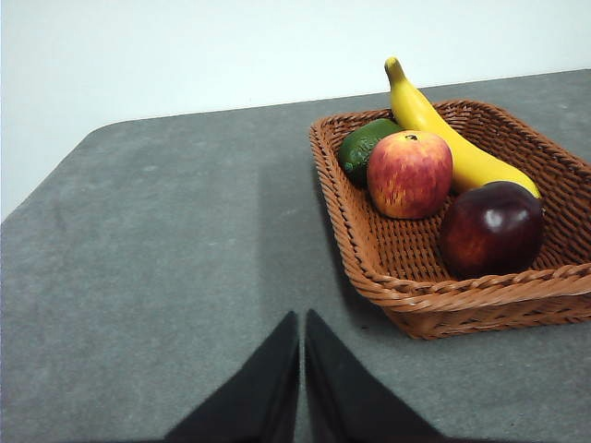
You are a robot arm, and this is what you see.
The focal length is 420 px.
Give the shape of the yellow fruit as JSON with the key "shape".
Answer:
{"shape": "long and curved"}
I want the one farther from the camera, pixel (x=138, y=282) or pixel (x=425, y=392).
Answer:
Pixel (x=138, y=282)
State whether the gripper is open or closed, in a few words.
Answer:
Closed, or nearly so
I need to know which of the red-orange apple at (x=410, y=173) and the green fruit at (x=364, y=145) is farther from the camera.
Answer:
The green fruit
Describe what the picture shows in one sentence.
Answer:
A brown woven basket holding a banana, a reddish apple, a dark maroon fruit and a green fruit sits on a grey surface, with the dark tips of a gripper at the bottom of the view.
